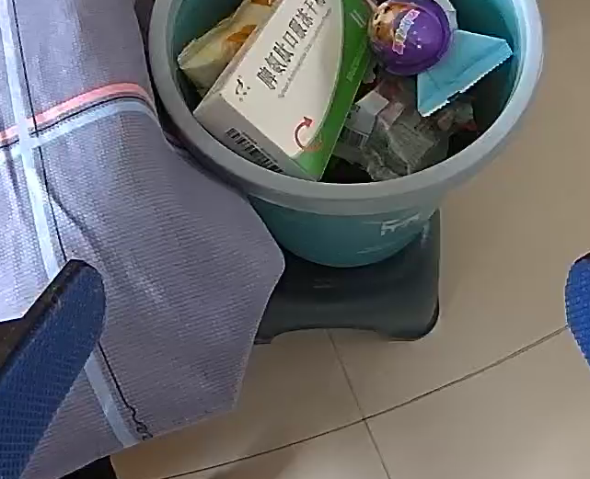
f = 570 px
Determine whether the spot at pixel <314, 266> is positioned farther from the camera than the spot at pixel <548, 155>. Answer in JSON.

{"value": false}

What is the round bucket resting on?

a dark plastic stool or stand

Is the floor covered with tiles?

yes, beige tiles

Please compare the spot at pixel <297, 426> and the light blue wrapper at <458, 70> and say which is nearer to the camera. Answer in JSON.

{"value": "light blue wrapper at <458, 70>"}

13 centimeters — is the purple egg-shaped toy at <412, 37> closer than that to the camera? Answer in JSON.

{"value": false}

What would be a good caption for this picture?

A teal bucket filled with packages and wrappers stands beside a greyish-purple cloth with stripes.

